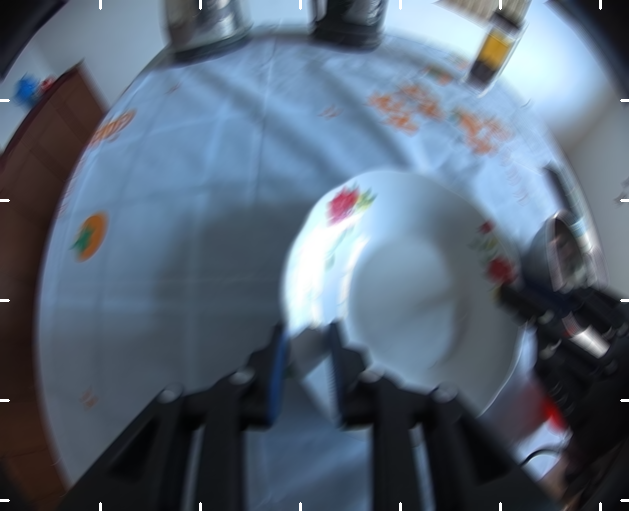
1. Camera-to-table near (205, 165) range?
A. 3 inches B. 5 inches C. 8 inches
C
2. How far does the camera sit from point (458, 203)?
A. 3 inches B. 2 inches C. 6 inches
C
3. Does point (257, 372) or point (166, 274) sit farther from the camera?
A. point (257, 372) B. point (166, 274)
B
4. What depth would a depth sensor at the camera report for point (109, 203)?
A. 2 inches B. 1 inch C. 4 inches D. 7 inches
D
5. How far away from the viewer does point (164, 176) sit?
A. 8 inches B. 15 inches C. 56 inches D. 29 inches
A
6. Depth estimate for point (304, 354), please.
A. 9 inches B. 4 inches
B
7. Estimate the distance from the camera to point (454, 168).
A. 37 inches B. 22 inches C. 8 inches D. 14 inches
C
